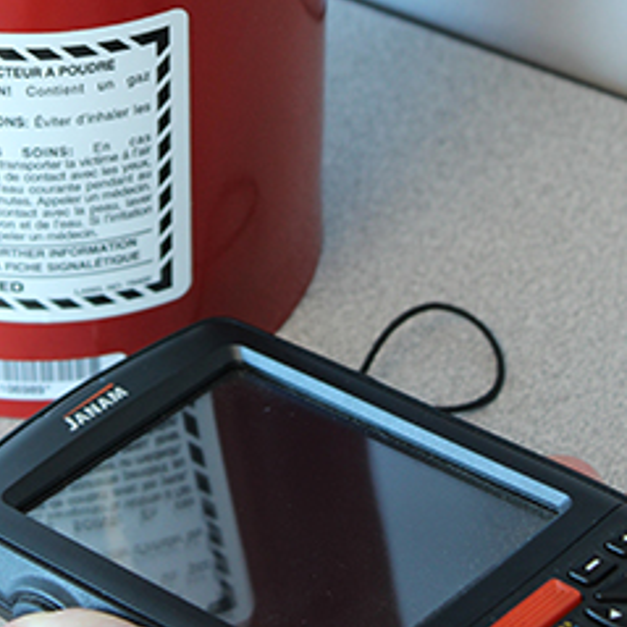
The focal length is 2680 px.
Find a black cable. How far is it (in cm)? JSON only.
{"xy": [465, 318], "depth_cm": 58.6}
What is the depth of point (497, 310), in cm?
59.0
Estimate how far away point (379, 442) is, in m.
0.516
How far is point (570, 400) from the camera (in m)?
0.566
